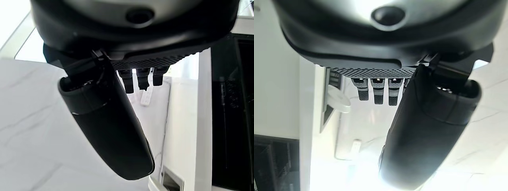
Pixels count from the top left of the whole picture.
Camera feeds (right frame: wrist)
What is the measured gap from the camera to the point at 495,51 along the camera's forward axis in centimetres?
79.0

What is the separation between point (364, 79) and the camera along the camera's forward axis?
14.1 centimetres

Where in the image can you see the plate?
[338, 101]

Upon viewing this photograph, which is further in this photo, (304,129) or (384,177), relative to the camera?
(304,129)

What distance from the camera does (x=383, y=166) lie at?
0.079m

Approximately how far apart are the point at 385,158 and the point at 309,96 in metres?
0.341

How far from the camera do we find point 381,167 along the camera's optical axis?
0.270ft

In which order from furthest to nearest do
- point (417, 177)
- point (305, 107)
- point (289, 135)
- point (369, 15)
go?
point (289, 135) > point (305, 107) > point (417, 177) > point (369, 15)

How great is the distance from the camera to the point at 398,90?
0.562ft

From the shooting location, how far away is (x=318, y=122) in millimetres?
426

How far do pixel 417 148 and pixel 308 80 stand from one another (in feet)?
1.146

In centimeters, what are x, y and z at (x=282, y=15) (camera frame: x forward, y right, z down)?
(4.3, -3.8, -3.1)

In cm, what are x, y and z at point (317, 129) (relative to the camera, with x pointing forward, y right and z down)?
(44.1, -25.5, 10.9)

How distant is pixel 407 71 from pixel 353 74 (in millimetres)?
45

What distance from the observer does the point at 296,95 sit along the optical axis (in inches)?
14.18

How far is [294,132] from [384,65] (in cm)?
48.3

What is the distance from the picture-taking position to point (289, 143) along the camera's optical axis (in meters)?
0.416

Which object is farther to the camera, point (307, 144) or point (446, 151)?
point (307, 144)
